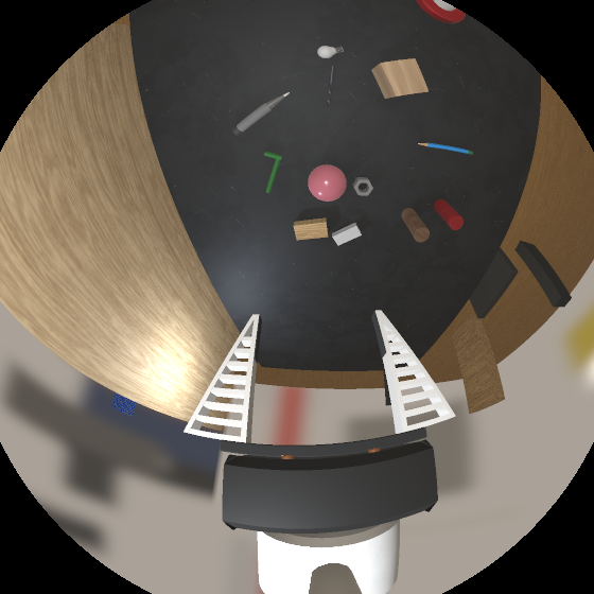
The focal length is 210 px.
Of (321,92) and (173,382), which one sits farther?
(173,382)

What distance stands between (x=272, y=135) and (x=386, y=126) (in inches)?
7.87

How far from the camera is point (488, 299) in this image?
1.251 m

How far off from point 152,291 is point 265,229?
0.398 meters

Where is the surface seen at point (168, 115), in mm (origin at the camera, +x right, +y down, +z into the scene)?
(-250, -352, 228)

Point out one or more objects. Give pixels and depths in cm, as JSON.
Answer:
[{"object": "ball", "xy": [327, 182], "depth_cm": 28.6}, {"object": "nut", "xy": [365, 190], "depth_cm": 33.8}, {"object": "cylinder", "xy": [415, 225], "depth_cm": 31.6}, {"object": "hex key", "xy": [274, 169], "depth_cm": 32.4}, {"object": "marker", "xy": [257, 115], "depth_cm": 23.8}, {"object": "block", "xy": [311, 228], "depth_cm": 40.6}]

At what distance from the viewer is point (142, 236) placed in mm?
457

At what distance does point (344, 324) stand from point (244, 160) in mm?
574

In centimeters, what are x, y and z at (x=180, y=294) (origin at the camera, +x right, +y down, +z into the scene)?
(-41.8, -1.0, 65.9)

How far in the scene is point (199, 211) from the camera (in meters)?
0.408

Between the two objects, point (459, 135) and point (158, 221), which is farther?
point (158, 221)

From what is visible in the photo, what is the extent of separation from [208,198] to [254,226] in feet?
0.402

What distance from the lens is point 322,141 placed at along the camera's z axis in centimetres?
28.3

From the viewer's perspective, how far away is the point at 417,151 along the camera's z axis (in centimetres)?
26.1

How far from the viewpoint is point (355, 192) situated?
1.152ft

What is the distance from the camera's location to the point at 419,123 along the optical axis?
220 mm

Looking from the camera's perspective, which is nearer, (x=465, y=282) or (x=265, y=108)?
(x=265, y=108)

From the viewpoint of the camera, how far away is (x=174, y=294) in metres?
0.624
